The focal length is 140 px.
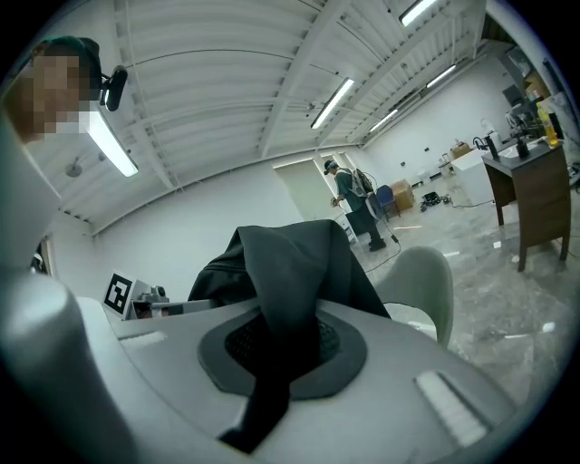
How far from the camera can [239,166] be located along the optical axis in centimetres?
254.7

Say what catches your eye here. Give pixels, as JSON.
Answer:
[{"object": "grey chair", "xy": [420, 276]}]

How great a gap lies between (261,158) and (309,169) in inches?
58.23

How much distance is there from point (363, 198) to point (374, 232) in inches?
24.46

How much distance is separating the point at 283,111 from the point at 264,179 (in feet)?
4.744

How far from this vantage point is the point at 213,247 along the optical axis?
220.2 cm

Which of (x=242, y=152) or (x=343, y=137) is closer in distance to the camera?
(x=242, y=152)

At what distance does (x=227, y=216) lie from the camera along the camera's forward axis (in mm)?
2418

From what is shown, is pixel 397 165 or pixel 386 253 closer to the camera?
pixel 386 253

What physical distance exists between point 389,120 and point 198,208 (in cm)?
607.1

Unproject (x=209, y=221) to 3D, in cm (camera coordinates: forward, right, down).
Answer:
(227.3, -140.0, -13.0)

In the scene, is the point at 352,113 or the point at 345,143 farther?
the point at 345,143

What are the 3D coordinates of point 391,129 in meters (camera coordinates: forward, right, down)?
(3.377, 3.551, -3.402)

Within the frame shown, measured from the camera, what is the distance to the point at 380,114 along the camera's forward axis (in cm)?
298.2

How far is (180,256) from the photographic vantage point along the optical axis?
1.955 metres

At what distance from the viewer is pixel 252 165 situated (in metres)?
2.856

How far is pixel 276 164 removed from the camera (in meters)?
3.117

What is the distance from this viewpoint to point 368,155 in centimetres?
435.2
